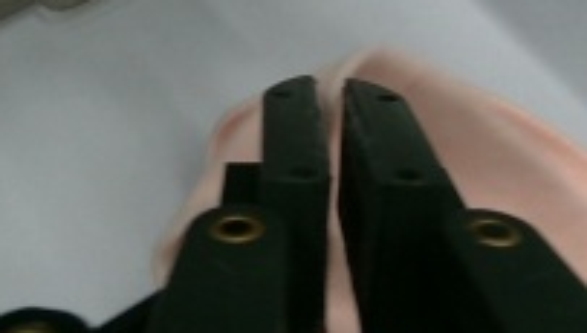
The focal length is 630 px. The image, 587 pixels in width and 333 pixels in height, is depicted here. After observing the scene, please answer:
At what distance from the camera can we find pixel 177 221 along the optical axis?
14.3cm

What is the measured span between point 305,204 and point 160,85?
0.093 m

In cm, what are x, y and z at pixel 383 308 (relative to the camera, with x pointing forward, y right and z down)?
(7.8, 1.1, 1.7)

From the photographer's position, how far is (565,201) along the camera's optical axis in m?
0.130

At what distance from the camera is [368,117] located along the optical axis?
3.46 inches

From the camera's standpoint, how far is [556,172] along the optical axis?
0.434 feet

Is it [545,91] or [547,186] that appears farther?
[545,91]

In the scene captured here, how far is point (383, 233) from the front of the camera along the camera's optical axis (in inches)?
2.92

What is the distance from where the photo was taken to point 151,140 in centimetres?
15.3

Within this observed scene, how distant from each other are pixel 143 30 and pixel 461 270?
0.124 metres

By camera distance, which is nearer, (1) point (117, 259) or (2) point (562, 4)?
(1) point (117, 259)

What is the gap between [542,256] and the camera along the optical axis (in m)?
0.065

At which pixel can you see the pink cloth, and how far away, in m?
[533, 198], 0.134 m

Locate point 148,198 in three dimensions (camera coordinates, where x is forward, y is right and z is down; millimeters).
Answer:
(147, -34, 7)

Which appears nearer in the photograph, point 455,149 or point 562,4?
point 455,149

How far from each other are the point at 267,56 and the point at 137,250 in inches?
2.28

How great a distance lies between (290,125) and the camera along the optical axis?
0.283 feet
